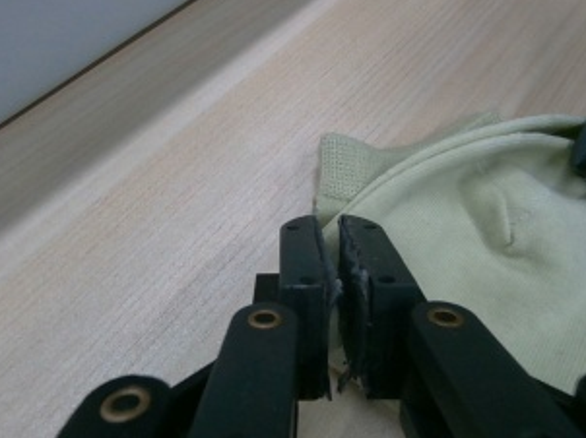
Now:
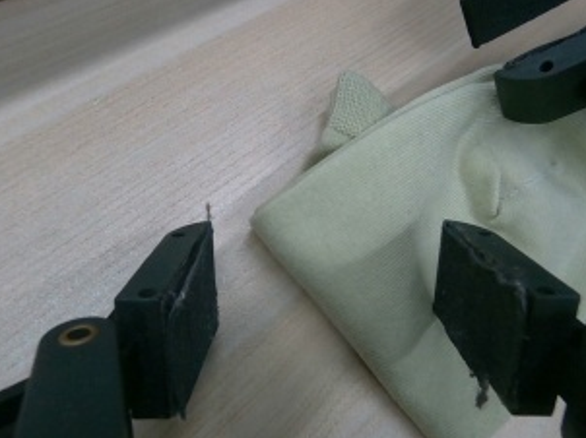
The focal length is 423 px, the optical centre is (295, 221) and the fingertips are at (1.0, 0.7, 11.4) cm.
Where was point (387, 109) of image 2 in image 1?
[381, 165]
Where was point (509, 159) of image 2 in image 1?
[513, 182]
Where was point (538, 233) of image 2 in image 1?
[558, 252]
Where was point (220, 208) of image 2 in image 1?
[230, 285]
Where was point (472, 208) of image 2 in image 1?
[484, 239]
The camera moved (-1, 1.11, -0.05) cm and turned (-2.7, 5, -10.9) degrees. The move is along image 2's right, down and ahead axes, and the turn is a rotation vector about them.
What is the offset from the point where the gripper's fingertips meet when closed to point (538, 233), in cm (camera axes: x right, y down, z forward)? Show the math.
Same point in image 1: (558, 252)
Lens distortion: small
Corrected for the turn = (558, 252) rotated by (2.7, -5, 10.9) degrees = (500, 274)
Disparity in y = 274 − 233 = 41 px
Pixels from centre = 274 − 221 = 53 px
Depth = (focal length × move down − pixels from centre × move ahead) / disparity = (423 × 1.11 − 53 × (-0.05)) / 41 = (469.53 − (-2.65)) / 41 = 472.18 / 41 = 11.5 cm
Right of the camera = (x − centre x) × depth / focal length = (538 − 295) × 11.5 / 423 = 6.6 cm
Down from the camera = (y − centre y) × depth / focal length = (233 − 221) × 11.5 / 423 = 0.3 cm
From the fingertips = (right, down, depth) − fingertips = (6.6, 0.3, 11.5) − (1.0, 0.7, 11.4) = (5.6, -0.4, 0.1) cm
Would closing now pinch that exact spot? no
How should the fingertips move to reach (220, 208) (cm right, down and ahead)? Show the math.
Same point in image 1: (230, 285)
Lens distortion: small
Corrected for the turn = (230, 285) rotated by (2.7, -5, 10.9) degrees = (183, 249)
Disparity in y = 249 − 208 = 41 px
Pixels from centre = 249 − 221 = 28 px
Depth = (focal length × move down − pixels from centre × move ahead) / disparity = (423 × 1.11 − 28 × (-0.05)) / 41 = (469.53 − (-1.4)) / 41 = 470.93 / 41 = 11.5 cm
Right of the camera = (x − centre x) × depth / focal length = (220 − 295) × 11.5 / 423 = -2.0 cm
Down from the camera = (y − centre y) × depth / focal length = (208 − 221) × 11.5 / 423 = -0.4 cm
From the fingertips = (right, down, depth) − fingertips = (-2.0, -0.4, 11.5) − (1.0, 0.7, 11.4) = (-3.0, -1.1, 0.1) cm
Would closing now pinch that exact spot? maybe
